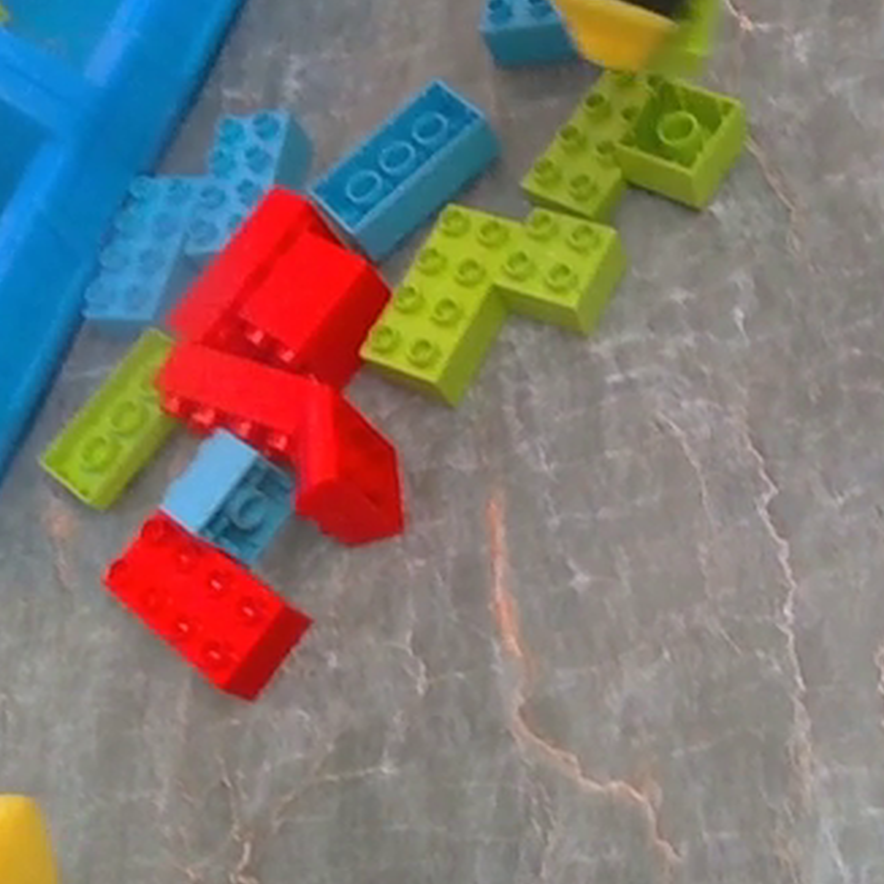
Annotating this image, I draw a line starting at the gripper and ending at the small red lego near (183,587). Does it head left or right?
left

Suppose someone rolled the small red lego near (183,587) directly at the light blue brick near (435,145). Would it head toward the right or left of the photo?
right

